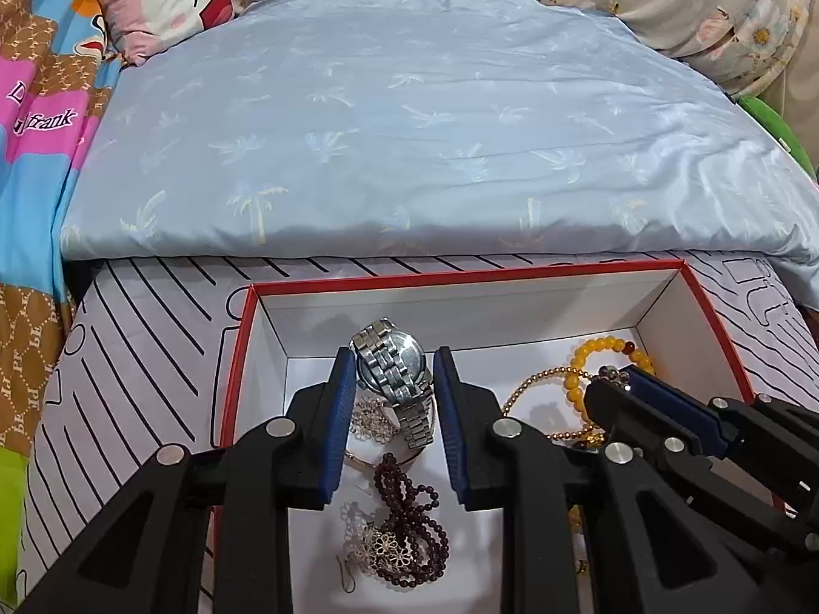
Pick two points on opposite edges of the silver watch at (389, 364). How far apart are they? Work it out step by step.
True size: about 3.9 cm
Endpoints: (363, 329), (428, 414)
Size in the image = sqrt((428 - 363)^2 + (414 - 329)^2) = 107 px
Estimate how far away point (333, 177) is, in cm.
24.8
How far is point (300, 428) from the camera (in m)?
0.08
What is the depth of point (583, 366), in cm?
18.9
